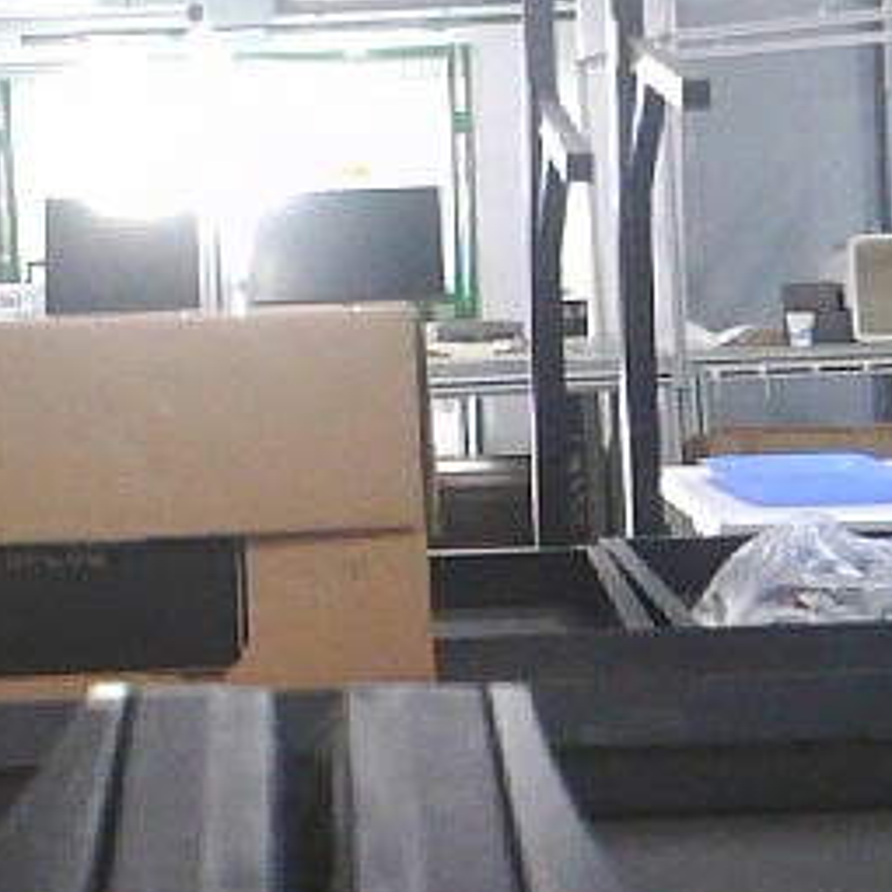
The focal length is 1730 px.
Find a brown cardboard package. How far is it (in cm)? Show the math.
Pixel: (1, 508)
Endpoints: (16, 325), (34, 695)
Size in the image = √((34 − 16)² + (695 − 325)²) = 370 px
Actual size ≈ 21.8 cm
Depth = focal length × actual size / size in the image = 1730 × 21.8 / 370 = 101.9 cm
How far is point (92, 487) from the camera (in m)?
1.020
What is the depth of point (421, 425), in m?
1.024
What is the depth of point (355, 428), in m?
1.019
